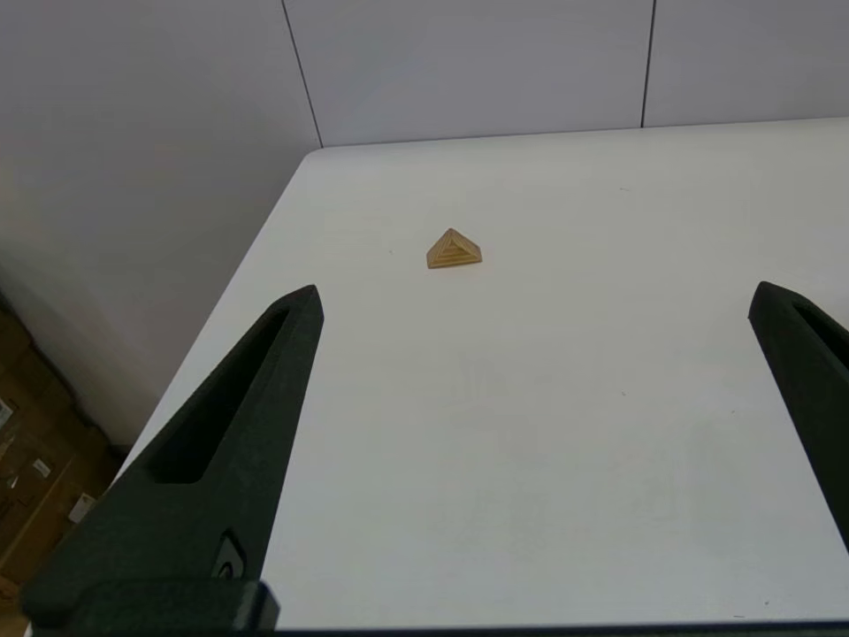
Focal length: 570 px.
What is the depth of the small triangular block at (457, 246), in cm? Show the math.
Actual size ≈ 4.0 cm
Edge pixels: (429, 250), (474, 244)
Size in the image = √((474 − 429)² + (250 − 244)²) = 45 px
Distance from the camera = focal length × actual size ÷ size in the image = 570 × 4.0 ÷ 45 = 50.7 cm
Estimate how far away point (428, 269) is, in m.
0.501
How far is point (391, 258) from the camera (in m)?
0.519
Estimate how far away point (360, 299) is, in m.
0.475
